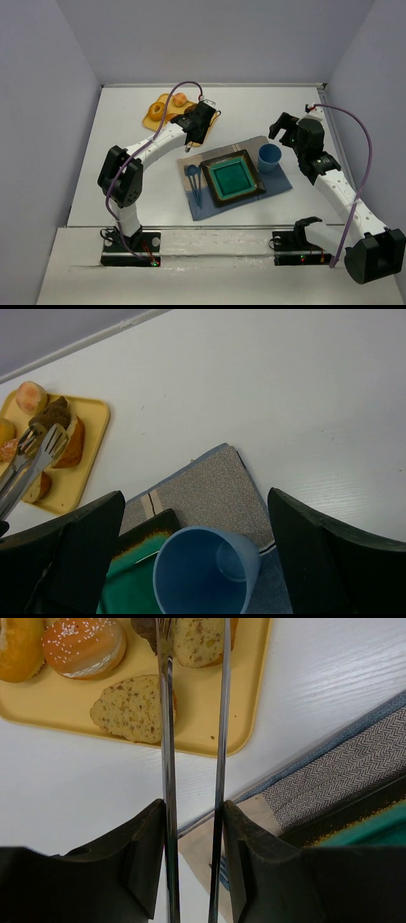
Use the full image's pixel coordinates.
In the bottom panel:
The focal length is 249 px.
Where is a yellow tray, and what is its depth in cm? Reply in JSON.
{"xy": [209, 732], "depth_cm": 24.5}
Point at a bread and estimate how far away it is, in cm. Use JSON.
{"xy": [196, 643], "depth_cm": 20.3}
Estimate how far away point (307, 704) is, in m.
0.220
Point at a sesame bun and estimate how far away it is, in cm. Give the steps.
Pixel: (82, 646)
Endpoints: (43, 648), (125, 648)
Apparent size = 125 − 43 = 82 px
Real size ≈ 7.1 cm
Depth = focal length × real size ÷ apparent size = 249 × 7.1 ÷ 82 = 21.6 cm
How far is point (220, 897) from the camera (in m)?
0.274
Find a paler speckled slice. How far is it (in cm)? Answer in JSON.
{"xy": [131, 707], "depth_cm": 23.6}
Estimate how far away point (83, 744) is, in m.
0.282
